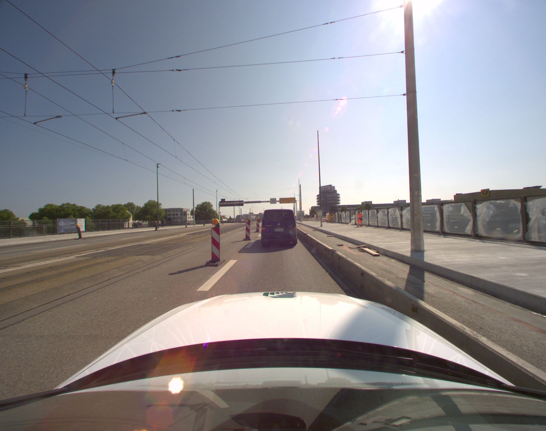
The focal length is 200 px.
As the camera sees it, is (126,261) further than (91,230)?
No

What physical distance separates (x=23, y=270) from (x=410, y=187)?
490 inches

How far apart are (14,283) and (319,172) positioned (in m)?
24.9

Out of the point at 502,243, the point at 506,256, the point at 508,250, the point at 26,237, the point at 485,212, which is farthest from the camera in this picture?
the point at 26,237

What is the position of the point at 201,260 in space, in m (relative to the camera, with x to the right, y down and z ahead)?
(-2.63, 1.60, 7.16)

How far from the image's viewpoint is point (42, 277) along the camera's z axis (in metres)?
4.88

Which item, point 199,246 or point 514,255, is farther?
point 199,246

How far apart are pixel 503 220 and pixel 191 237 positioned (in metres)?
17.0

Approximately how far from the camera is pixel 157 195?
38.9 metres

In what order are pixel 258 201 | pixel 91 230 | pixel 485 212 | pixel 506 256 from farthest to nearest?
pixel 258 201
pixel 91 230
pixel 485 212
pixel 506 256

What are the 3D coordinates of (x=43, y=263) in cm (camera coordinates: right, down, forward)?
(-734, 152, 644)

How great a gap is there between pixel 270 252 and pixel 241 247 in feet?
7.48

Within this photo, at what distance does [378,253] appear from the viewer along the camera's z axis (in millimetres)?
8269

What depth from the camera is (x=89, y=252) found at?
8720 mm

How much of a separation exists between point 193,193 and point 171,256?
50411mm

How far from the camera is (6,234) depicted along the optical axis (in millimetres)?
20844

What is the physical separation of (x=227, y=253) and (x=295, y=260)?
3.01 m

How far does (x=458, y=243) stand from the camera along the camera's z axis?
862 centimetres

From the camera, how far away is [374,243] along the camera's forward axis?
9.75m

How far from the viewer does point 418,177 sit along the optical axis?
7517 millimetres

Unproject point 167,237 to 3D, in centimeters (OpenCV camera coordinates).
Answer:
(-798, 166, 1491)

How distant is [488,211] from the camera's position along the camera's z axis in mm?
9395

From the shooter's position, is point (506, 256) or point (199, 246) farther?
point (199, 246)
